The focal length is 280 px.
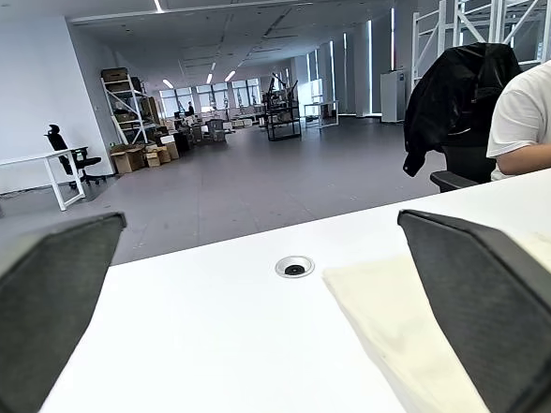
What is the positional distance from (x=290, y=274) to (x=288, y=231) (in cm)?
14.7

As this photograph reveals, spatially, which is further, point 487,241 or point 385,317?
point 385,317

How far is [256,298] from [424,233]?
34.6 centimetres

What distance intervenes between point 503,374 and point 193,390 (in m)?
0.285

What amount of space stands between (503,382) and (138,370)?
34.5 centimetres

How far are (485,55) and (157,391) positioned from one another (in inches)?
66.35

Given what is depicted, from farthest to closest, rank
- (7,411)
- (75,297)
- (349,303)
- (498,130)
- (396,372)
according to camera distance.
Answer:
1. (498,130)
2. (349,303)
3. (396,372)
4. (75,297)
5. (7,411)

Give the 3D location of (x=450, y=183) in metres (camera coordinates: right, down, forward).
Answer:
(0.626, -0.084, 1.004)

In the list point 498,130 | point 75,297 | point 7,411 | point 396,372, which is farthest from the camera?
point 498,130

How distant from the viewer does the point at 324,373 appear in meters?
0.268

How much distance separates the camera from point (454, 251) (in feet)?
0.234

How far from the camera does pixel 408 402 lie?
0.752 feet

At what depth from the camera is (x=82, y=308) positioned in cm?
7.8

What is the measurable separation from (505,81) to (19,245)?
1709 mm

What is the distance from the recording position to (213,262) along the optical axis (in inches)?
19.90

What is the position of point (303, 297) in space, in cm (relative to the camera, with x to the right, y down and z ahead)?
(3.8, 12.5, 38.5)

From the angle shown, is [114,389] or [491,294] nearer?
[491,294]

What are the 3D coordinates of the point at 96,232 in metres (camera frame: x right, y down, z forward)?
(-0.052, 0.008, 0.084)

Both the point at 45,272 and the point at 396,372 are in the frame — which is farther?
the point at 396,372

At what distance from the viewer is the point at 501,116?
1037mm

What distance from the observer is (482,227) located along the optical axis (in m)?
0.067

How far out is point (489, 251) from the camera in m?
0.062

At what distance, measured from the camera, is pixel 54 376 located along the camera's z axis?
65 millimetres
